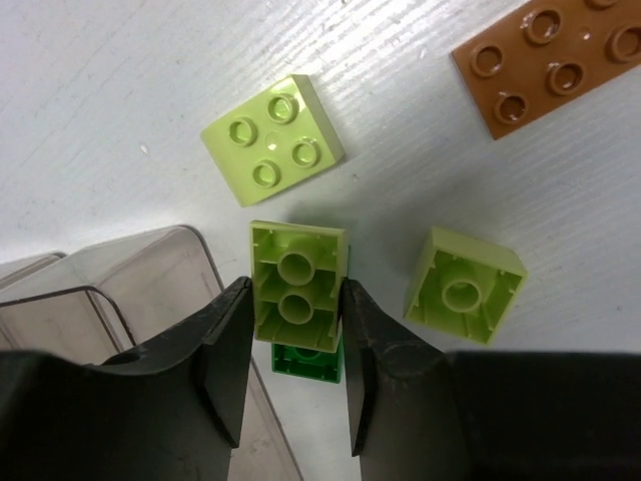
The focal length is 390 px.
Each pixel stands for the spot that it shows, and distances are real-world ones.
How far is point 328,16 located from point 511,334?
0.458 feet

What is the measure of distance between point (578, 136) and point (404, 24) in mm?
68

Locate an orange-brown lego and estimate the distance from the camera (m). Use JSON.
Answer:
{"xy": [546, 60], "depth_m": 0.114}

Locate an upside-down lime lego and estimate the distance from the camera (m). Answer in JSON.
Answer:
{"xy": [295, 286], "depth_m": 0.139}

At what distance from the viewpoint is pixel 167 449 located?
0.064 meters

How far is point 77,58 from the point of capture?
0.517 ft

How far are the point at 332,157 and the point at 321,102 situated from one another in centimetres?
2.5

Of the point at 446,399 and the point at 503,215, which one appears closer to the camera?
the point at 446,399

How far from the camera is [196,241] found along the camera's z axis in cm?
17.3

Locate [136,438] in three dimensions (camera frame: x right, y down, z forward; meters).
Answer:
(-0.025, 0.027, 0.055)

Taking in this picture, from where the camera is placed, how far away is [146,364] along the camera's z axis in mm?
69

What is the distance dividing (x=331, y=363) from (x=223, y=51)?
131 mm

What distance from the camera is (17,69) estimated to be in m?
0.166

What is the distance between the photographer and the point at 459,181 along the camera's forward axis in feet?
0.465

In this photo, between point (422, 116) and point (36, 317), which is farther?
point (36, 317)

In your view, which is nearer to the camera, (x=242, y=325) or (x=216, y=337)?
(x=216, y=337)

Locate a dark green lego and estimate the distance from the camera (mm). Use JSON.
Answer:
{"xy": [304, 363], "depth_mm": 173}

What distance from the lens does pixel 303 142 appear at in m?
0.128

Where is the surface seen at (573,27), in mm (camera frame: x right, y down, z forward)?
(73, -61, 109)

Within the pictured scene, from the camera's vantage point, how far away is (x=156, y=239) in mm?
160
